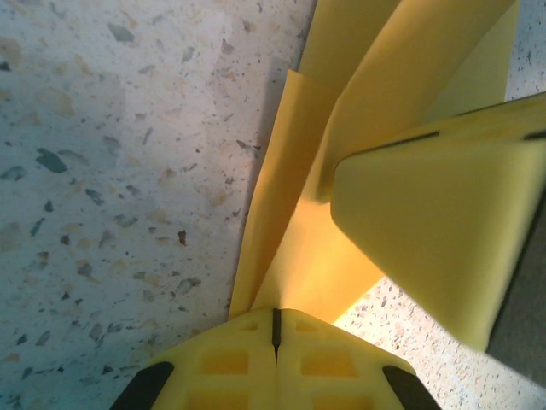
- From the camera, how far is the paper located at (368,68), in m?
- Close to 0.088 m.
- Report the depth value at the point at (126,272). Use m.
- Its depth is about 0.070 m.
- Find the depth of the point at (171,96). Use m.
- Roughly 0.068 m from the viewpoint.
